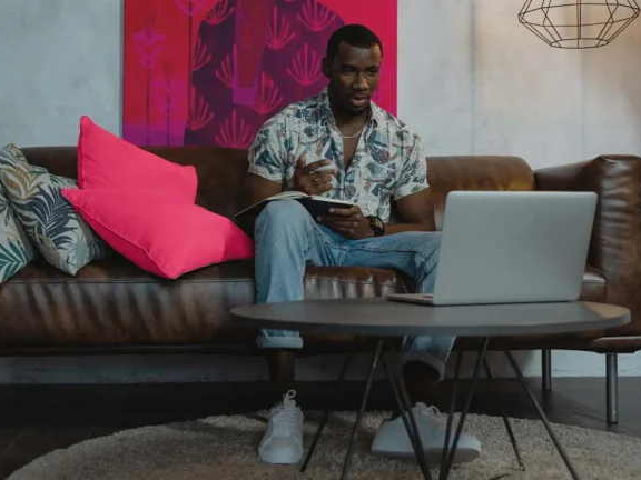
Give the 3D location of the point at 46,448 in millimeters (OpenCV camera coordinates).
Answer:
(-653, 497, 2108)

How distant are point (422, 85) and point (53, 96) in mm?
1371

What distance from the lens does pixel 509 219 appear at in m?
1.46

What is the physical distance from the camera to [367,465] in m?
1.84

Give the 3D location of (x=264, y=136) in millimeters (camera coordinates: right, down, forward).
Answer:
(-168, -311, 2646)

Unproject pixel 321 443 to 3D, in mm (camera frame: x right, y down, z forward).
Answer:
(1, 474, 2049)

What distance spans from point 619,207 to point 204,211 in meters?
1.18

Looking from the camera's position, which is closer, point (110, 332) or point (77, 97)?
point (110, 332)

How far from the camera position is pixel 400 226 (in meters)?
2.64

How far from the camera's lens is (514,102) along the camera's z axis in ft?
11.1

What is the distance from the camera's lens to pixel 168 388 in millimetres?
3064

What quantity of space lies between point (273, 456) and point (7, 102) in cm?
196

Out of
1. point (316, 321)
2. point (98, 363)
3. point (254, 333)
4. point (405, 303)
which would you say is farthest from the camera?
point (98, 363)

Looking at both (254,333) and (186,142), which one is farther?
(186,142)

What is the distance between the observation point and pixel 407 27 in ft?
11.0

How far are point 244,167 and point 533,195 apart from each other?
1645 millimetres

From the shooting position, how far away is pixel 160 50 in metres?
3.24

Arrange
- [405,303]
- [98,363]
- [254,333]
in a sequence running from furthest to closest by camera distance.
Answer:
[98,363]
[254,333]
[405,303]

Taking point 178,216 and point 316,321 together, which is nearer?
point 316,321

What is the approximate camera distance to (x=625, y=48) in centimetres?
342

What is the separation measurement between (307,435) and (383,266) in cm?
50

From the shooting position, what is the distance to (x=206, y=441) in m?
2.09

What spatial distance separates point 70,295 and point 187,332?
0.32m
